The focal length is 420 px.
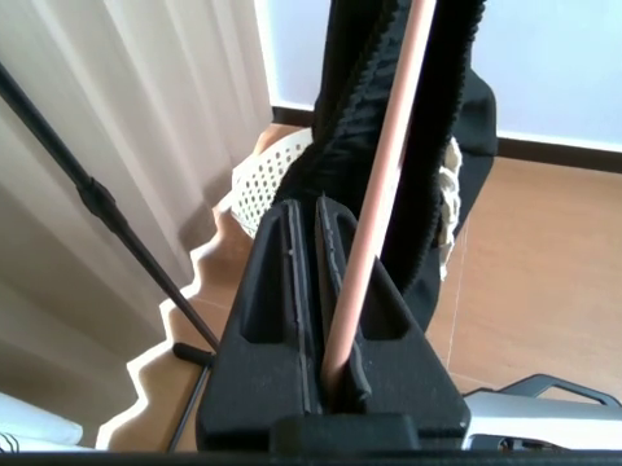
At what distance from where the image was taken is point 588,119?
1.397m

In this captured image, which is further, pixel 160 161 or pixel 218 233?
pixel 218 233

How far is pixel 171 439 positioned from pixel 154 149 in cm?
76.7

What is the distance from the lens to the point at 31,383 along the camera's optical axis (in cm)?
75.6

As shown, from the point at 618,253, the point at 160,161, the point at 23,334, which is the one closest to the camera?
the point at 23,334

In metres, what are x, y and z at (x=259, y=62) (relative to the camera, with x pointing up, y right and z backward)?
(0.634, -0.190, -1.556)

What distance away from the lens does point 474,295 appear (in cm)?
126.8

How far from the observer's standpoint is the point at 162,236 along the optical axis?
3.807 feet

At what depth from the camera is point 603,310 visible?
120.6cm

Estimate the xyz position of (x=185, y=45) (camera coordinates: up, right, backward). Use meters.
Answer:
(0.485, -0.323, -1.066)

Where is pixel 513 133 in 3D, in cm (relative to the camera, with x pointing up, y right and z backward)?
(34.5, 70.1, -152.0)

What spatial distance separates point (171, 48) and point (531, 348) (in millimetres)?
1209

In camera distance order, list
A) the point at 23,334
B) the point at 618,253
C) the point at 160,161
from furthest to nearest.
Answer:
the point at 618,253
the point at 160,161
the point at 23,334

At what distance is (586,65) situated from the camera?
127.0 cm

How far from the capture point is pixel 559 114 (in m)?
1.415

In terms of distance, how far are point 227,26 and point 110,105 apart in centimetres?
55.9

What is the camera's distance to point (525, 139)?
1517 mm

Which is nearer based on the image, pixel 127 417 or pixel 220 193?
pixel 127 417

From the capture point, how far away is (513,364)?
1147 mm

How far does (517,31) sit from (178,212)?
1.114 m

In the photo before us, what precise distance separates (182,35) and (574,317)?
1.280 m

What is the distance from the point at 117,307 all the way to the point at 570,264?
1.267 m

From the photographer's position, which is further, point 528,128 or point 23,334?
point 528,128
